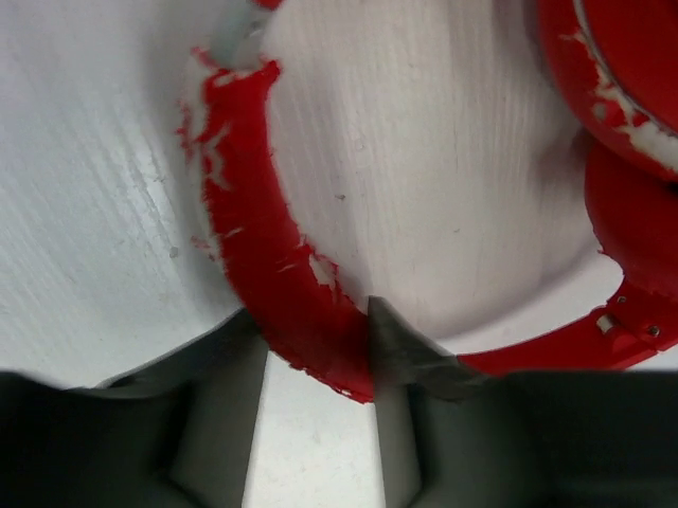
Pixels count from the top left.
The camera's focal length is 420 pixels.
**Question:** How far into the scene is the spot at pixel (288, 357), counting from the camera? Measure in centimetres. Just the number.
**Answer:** 13.3

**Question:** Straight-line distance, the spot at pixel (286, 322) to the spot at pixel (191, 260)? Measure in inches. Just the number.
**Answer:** 1.6

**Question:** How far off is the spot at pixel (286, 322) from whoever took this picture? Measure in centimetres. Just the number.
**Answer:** 12.3

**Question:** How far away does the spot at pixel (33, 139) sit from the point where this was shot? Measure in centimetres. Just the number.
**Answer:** 10.8

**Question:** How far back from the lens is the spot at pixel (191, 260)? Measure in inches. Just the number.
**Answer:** 5.4

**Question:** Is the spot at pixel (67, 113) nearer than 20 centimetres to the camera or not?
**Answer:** Yes.

